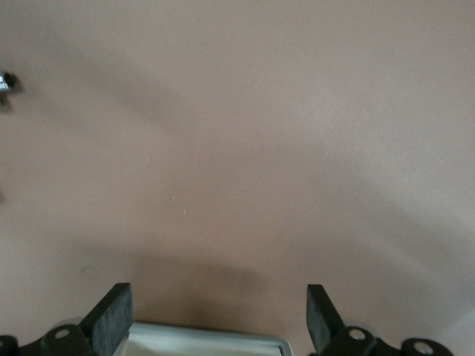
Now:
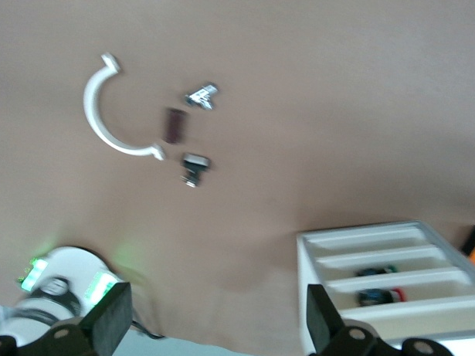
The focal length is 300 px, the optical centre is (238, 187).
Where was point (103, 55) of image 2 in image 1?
out of view
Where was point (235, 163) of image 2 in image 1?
[36, 201]
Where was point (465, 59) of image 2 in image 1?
[378, 161]
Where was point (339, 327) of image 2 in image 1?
on the gripper
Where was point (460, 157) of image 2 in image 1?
[349, 278]
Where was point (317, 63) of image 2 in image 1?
[181, 98]
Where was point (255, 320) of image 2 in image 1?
out of view
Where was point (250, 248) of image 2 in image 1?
[47, 322]
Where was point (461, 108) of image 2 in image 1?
[362, 219]
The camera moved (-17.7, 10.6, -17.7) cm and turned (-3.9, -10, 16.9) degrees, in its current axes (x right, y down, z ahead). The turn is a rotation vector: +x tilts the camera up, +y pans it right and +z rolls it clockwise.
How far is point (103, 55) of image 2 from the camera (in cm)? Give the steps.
Match in image 1: out of view, so can't triangulate
Depth by eye ≈ 51.1 cm
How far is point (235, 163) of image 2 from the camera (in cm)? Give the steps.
Match in image 1: (36, 201)
Lens distortion: small
With the camera's turn undone = (36, 201) rotated by (3.9, 10, -16.9) degrees = (113, 226)
Shift in x = 113 - 235 = -122 px
Pixels from centre = 113 - 238 = -125 px
Depth = (focal length * move right - pixels from centre * move ahead) / shift = (300 * (-17.7) - (-125) * (-17.7)) / (-122) = (-5310 - 2212.5) / (-122) = -7522.5 / (-122) = 61.7 cm
